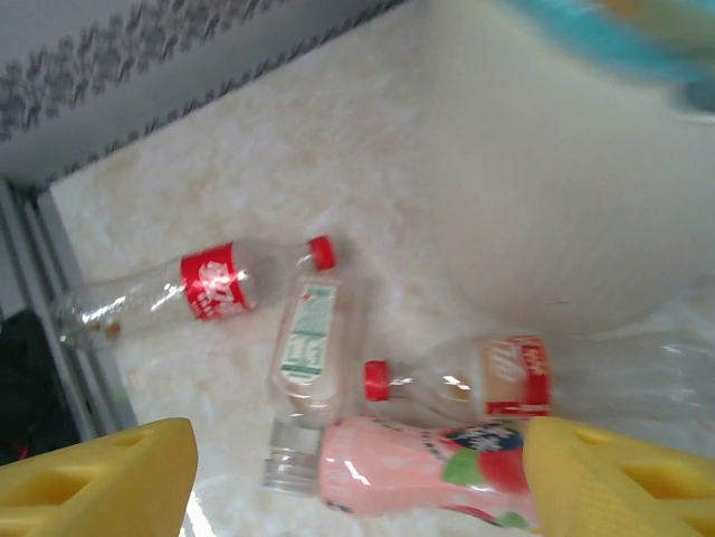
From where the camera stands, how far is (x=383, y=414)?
328 millimetres

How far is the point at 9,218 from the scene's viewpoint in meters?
0.50

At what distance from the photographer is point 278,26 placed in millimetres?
611

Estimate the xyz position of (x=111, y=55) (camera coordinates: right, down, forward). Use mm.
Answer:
(-292, -257, 514)

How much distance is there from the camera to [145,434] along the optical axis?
3.20 inches

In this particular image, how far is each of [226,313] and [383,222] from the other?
0.571 ft

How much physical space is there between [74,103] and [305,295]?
16.50 inches

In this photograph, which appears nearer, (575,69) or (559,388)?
(575,69)

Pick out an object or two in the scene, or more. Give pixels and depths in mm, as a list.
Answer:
- pink-labelled bottle (419,470): 269 mm

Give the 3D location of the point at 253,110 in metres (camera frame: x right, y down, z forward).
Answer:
(-0.129, -0.201, 0.541)

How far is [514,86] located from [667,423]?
29.0 cm

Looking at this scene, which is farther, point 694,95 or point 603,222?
point 603,222

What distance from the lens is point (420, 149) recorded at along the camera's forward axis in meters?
0.48

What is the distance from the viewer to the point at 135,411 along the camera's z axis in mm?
374

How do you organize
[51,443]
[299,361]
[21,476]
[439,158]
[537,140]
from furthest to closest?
[51,443] → [299,361] → [439,158] → [537,140] → [21,476]

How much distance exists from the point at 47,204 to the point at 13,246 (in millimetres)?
70

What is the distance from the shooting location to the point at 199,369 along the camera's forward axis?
0.39 m

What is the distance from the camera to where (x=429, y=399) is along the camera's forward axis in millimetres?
324
